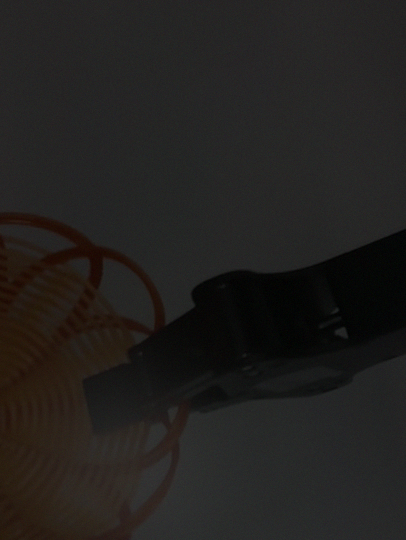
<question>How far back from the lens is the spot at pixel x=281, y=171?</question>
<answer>0.472 m</answer>
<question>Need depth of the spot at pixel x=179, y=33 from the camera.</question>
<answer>0.444 m</answer>
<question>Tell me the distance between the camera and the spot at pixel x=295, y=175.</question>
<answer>0.478 m</answer>
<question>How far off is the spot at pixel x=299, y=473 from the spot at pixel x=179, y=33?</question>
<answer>0.254 m</answer>
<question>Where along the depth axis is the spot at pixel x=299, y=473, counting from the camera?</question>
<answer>0.466 m</answer>
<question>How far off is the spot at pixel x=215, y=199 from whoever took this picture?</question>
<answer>0.446 m</answer>
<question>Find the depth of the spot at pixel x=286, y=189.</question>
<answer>0.473 m</answer>
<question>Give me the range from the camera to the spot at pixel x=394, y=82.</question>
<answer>0.525 m</answer>
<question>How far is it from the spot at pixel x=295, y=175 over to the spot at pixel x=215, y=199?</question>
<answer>0.060 m</answer>
